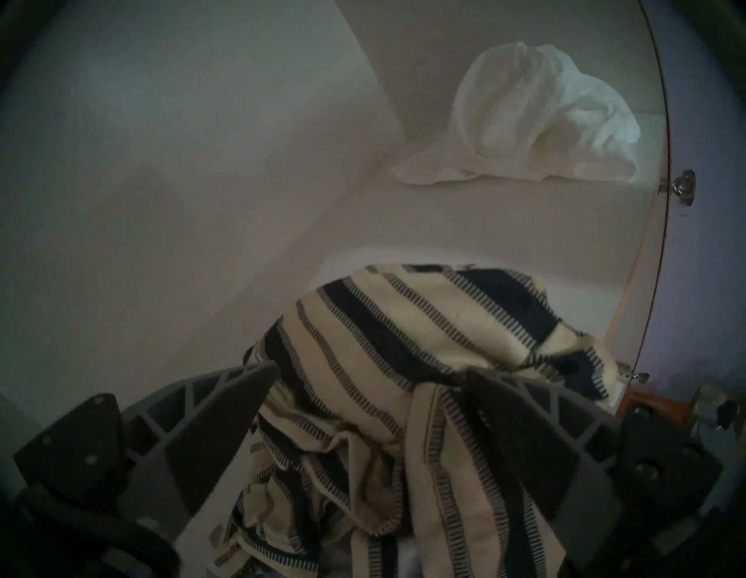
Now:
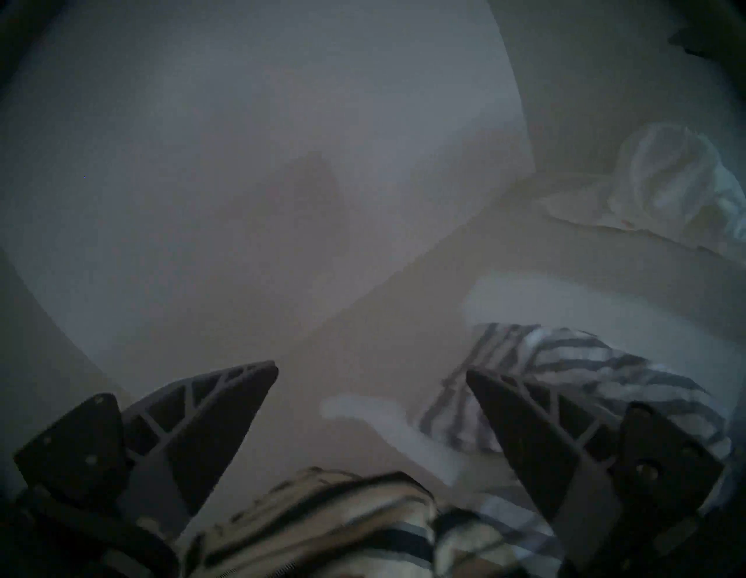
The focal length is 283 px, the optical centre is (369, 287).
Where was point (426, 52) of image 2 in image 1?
[246, 41]
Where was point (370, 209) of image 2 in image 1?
[214, 208]
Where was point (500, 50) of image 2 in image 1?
[337, 20]
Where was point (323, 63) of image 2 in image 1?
[137, 82]
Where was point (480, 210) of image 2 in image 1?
[346, 188]
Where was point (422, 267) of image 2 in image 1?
[286, 257]
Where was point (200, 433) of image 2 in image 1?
on the gripper
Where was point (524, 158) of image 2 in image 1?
[386, 127]
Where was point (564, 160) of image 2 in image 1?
[425, 120]
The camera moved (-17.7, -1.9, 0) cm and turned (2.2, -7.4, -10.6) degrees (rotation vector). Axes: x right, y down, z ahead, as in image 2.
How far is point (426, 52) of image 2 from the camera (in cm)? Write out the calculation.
Match in image 1: (246, 41)
Lens distortion: too large to triangulate
Estimated depth ~ 44.5 cm
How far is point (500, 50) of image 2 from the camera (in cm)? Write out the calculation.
Match in image 1: (337, 20)
Lens distortion: too large to triangulate
Estimated depth ~ 50.2 cm
